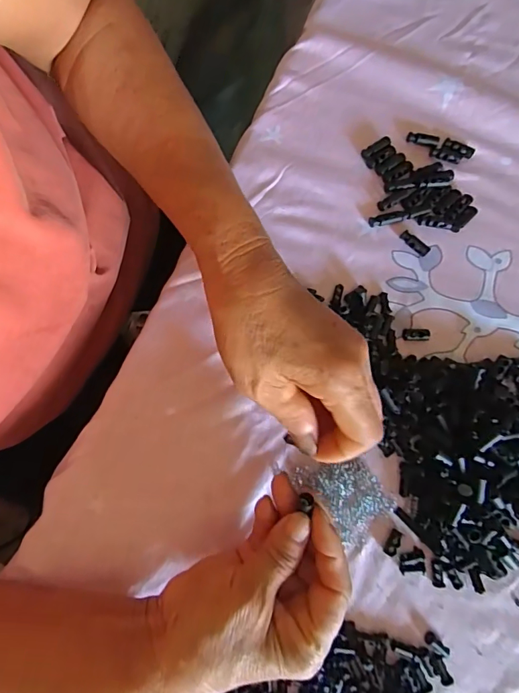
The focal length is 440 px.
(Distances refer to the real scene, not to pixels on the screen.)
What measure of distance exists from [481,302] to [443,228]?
65mm

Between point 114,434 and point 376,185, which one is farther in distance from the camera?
point 376,185

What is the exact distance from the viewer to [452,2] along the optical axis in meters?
0.390

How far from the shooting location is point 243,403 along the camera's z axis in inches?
13.48

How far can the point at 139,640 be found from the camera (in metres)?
0.271

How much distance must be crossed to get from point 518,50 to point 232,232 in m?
0.349

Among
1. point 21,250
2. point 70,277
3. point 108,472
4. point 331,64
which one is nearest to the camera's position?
point 21,250

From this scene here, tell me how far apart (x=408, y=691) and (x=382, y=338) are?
232 mm

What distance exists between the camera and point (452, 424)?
13.77 inches

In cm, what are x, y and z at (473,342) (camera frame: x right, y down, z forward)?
(16.0, -0.9, 37.5)

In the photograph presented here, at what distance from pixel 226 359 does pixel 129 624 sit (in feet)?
0.565

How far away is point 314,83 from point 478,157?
150 millimetres

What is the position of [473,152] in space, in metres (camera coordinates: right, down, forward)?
(0.174, -0.167, 0.382)

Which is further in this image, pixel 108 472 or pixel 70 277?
pixel 108 472

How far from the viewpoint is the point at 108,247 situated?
31.8cm

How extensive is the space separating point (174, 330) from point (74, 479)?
0.428 feet

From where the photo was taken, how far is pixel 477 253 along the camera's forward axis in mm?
380

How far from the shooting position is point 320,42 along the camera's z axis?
36.6 centimetres

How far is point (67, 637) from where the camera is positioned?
0.270 meters

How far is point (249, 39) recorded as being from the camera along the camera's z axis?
23.26 inches

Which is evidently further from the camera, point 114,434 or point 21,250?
point 114,434

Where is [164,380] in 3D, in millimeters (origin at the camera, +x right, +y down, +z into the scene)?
(-76, 22, 333)

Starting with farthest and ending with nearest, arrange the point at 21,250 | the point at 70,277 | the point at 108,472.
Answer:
the point at 108,472 → the point at 70,277 → the point at 21,250
